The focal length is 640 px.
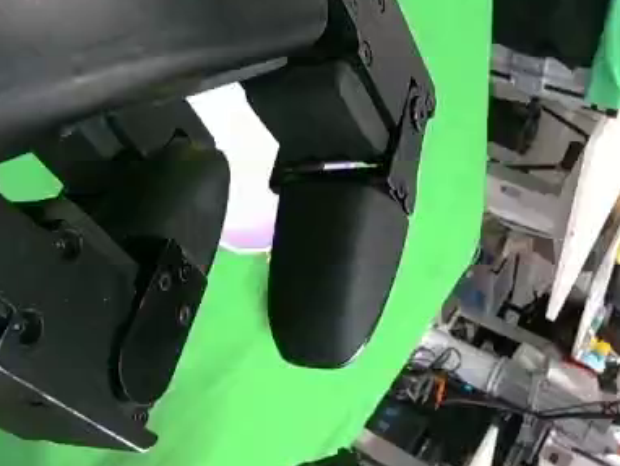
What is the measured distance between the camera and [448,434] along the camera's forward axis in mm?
2501

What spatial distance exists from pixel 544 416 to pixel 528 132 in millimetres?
1090

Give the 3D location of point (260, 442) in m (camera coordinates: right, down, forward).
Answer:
(-0.041, 0.176, 0.544)

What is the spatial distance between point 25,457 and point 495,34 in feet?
3.09

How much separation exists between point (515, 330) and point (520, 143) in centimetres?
80.6

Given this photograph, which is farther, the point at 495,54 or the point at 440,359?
the point at 440,359

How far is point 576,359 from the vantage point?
7.903 ft

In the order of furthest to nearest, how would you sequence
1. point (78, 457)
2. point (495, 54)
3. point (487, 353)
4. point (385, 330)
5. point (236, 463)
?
point (487, 353) → point (495, 54) → point (385, 330) → point (236, 463) → point (78, 457)

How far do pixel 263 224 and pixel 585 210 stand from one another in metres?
1.01

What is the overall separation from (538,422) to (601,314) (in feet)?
1.60

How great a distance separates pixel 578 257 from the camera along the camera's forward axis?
144.0cm

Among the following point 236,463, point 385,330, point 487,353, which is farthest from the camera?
point 487,353

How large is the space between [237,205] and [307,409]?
10.97 inches

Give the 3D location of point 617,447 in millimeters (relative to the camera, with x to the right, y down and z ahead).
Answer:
(1136, 796, 2320)

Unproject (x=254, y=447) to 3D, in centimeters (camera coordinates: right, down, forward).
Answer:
(-4.6, 17.8, 53.6)

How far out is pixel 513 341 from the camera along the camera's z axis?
107.83 inches

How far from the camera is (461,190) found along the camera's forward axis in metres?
0.75

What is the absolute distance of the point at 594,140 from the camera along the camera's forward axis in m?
1.10

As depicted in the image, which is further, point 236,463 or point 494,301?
point 494,301

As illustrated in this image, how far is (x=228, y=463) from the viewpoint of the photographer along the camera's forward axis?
51.2 cm

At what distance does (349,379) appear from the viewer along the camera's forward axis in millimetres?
664

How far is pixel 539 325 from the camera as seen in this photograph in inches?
109.04
